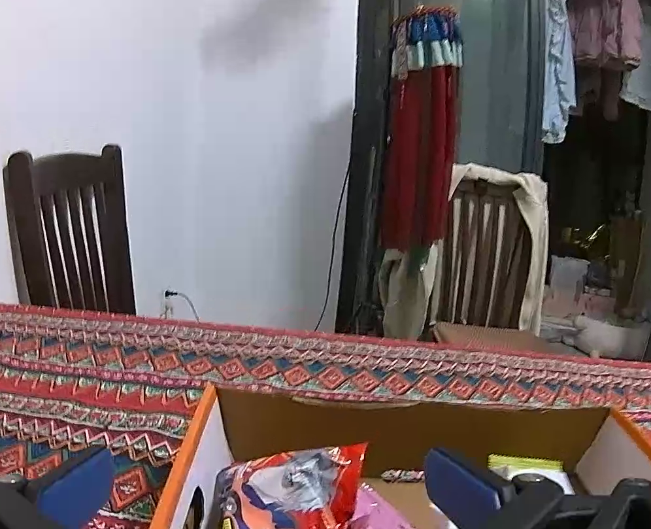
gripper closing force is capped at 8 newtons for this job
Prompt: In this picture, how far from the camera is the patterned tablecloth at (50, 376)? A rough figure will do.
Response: ~0.4 m

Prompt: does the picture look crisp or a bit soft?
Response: a bit soft and grainy

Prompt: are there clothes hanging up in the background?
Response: yes, at the upper right

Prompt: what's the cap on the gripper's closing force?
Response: 8 newtons

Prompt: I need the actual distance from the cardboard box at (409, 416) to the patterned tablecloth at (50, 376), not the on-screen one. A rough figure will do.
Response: ~0.4 m

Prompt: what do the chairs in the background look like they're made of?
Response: they look like they're made of dark wood.

